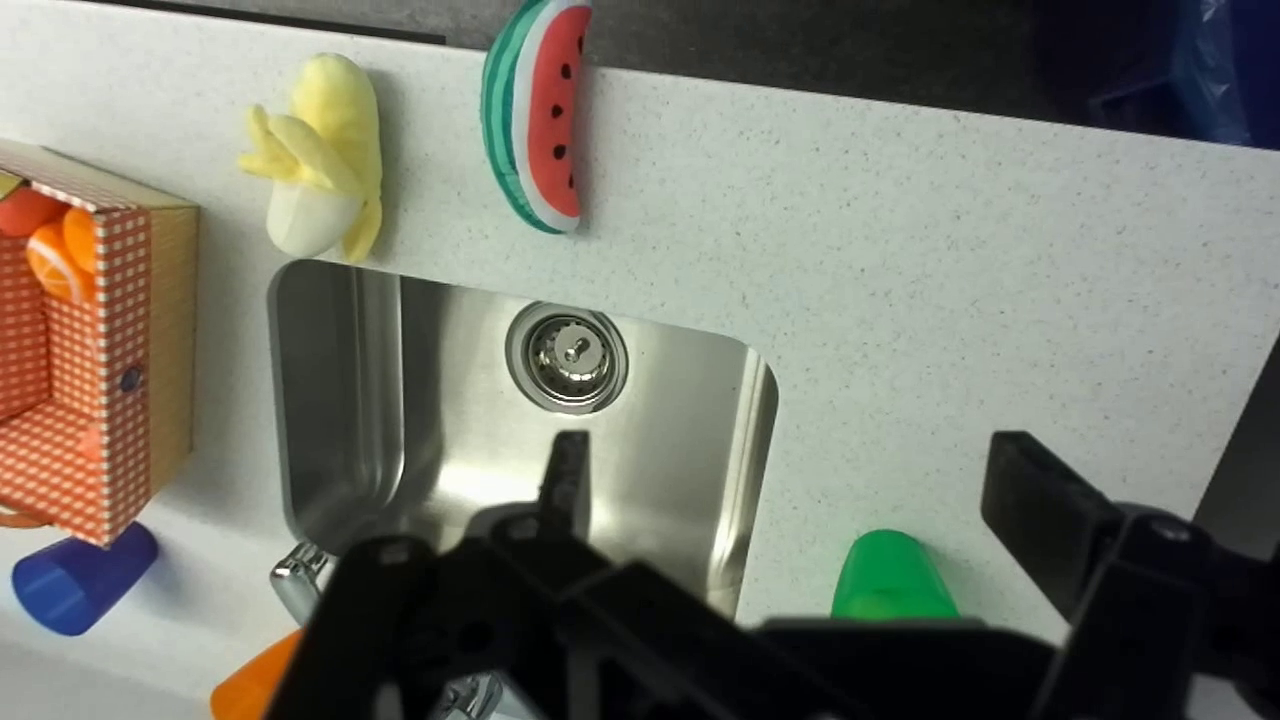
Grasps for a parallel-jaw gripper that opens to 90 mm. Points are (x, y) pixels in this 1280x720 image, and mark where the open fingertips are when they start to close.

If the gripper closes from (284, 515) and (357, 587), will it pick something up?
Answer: No

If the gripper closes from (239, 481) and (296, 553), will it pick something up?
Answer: No

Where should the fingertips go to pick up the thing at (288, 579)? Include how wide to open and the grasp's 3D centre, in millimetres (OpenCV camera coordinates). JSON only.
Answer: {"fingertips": [[279, 545], [331, 596]], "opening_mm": 58, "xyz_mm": [-270, 167, 588]}

